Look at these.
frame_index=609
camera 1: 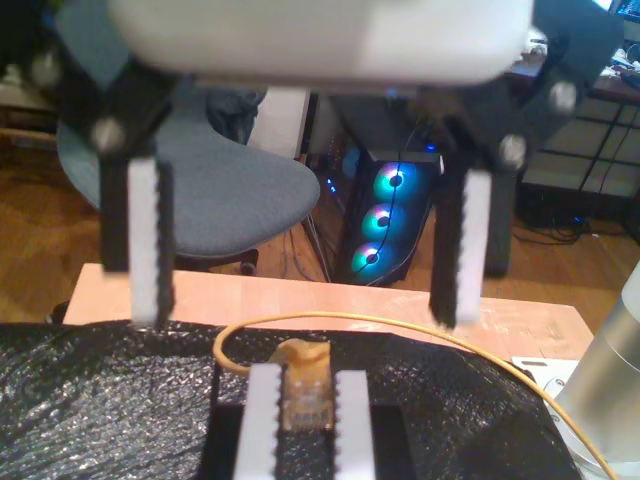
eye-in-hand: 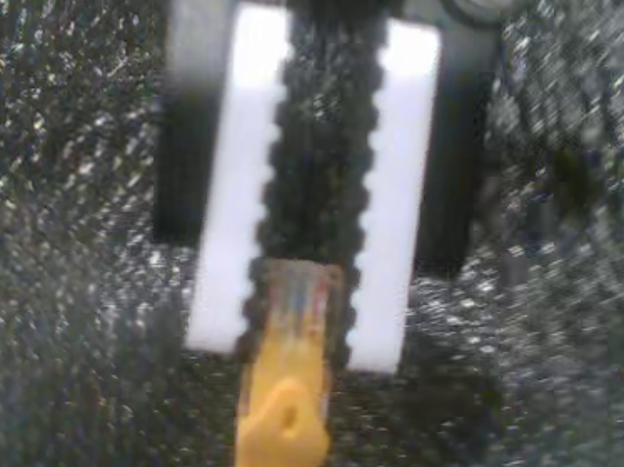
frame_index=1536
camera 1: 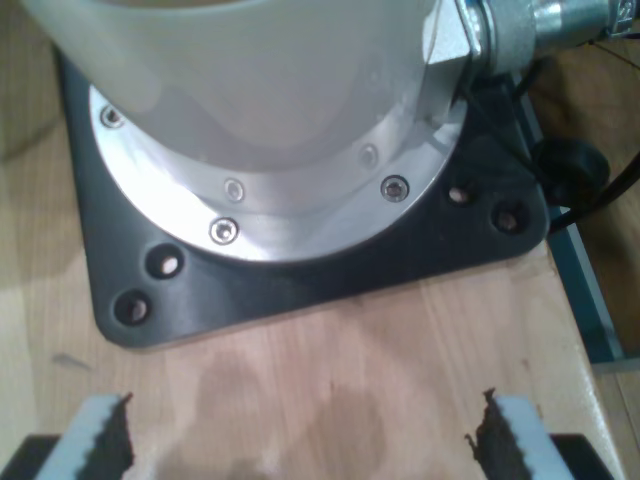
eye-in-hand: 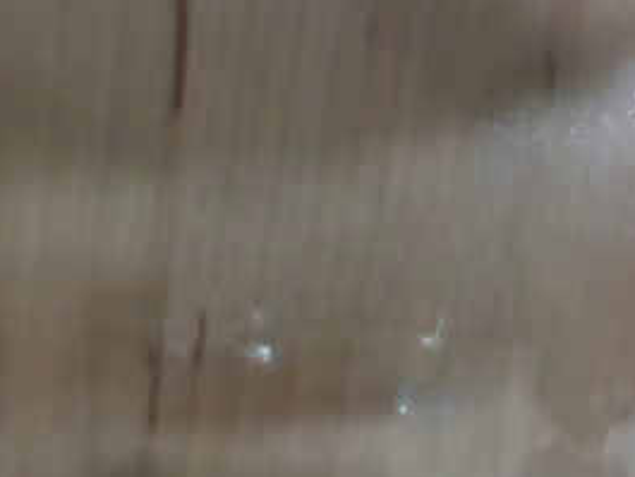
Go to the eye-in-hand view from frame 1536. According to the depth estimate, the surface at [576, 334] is 170 mm from the camera.
